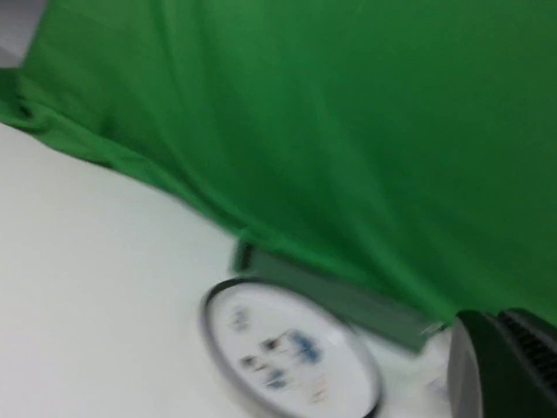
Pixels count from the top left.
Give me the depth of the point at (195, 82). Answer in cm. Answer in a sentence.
From the viewpoint of this photo, the point at (195, 82) is 63 cm away.
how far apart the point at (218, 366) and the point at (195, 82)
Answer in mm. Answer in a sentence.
The estimated distance from the point at (195, 82) to the point at (218, 366) is 340 mm.
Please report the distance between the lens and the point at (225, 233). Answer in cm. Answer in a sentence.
The point at (225, 233) sits 64 cm from the camera.
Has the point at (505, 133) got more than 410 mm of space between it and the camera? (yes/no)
yes
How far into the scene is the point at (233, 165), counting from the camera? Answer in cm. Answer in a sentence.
Looking through the camera, the point at (233, 165) is about 67 cm away.
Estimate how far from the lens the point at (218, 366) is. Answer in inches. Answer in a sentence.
Relative to the camera, the point at (218, 366) sits at a depth of 18 in.
